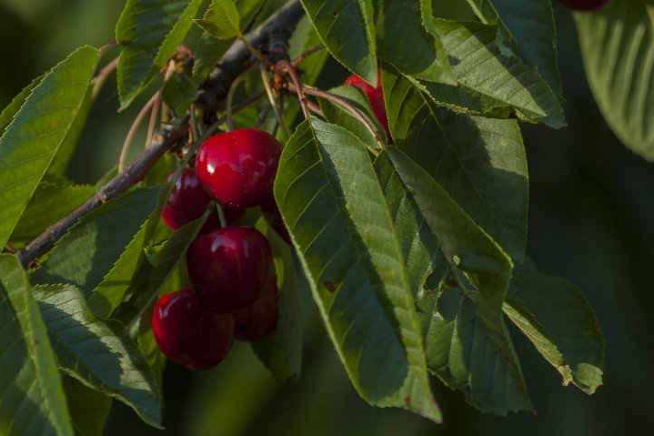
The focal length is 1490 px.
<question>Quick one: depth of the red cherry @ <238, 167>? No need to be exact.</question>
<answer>41 centimetres</answer>
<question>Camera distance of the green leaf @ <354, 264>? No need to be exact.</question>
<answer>37 centimetres</answer>
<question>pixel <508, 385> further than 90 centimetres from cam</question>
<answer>no</answer>
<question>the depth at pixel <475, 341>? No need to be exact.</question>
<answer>39 centimetres</answer>
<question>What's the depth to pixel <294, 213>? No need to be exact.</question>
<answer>37 centimetres</answer>
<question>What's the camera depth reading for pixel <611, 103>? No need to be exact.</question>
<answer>55 centimetres</answer>
